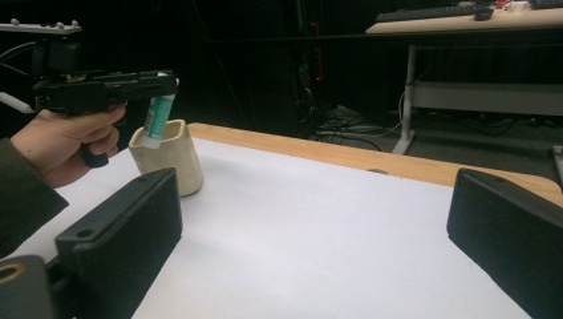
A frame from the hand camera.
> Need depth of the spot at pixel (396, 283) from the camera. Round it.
30 centimetres
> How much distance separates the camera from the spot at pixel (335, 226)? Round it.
38 centimetres
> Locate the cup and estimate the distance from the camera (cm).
(166, 156), 43 centimetres
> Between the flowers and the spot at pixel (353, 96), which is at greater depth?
not in this picture
